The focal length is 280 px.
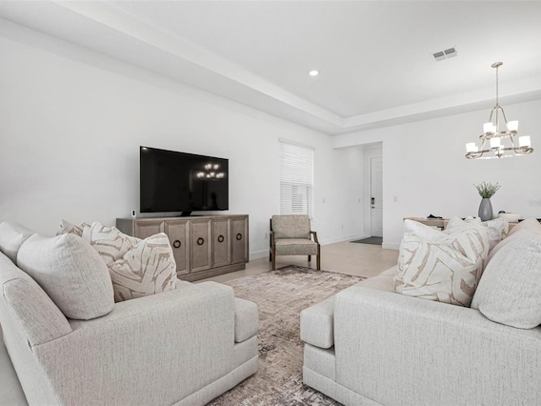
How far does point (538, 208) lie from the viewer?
5.19 meters

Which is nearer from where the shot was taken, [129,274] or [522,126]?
[129,274]

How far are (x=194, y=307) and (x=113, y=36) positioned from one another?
3091 millimetres

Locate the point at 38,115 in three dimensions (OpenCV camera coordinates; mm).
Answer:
(-2451, -920, 2900)

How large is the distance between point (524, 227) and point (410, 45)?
105 inches

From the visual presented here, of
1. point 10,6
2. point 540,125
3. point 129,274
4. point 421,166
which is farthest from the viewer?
point 421,166

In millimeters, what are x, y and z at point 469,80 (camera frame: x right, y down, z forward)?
(3206, -1983, 4767)

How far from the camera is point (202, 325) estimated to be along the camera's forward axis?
1.40 meters

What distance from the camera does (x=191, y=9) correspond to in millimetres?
2863

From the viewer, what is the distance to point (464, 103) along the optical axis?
17.5 ft

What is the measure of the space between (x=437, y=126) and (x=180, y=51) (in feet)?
17.6

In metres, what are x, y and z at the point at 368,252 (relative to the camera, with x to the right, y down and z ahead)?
(2.08, 1.05, 6.22)

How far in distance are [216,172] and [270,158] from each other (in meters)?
1.62

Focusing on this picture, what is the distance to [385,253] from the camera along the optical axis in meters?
6.01

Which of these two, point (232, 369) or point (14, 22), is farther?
point (14, 22)

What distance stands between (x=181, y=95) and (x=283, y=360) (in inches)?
149

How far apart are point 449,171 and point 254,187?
4.05 meters

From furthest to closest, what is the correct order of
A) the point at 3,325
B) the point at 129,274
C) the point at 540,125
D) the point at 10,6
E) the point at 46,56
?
the point at 540,125 > the point at 46,56 > the point at 10,6 > the point at 3,325 > the point at 129,274

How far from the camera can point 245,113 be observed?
5.21 metres

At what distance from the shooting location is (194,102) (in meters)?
4.38

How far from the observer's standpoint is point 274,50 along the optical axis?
3.72m

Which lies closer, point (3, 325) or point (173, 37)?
point (3, 325)

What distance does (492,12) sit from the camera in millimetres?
3064
